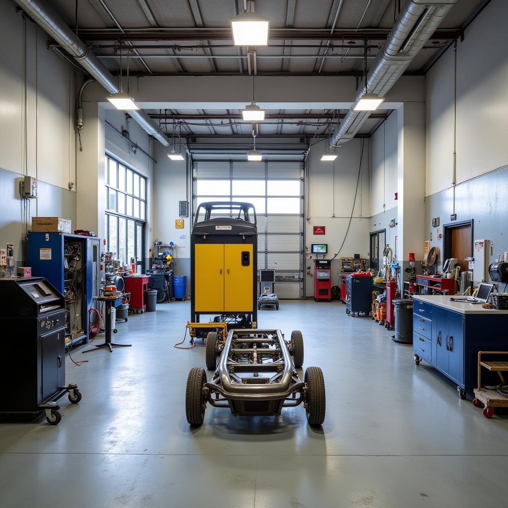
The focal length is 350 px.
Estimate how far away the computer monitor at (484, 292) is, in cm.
419.9
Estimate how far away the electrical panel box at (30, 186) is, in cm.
522.7
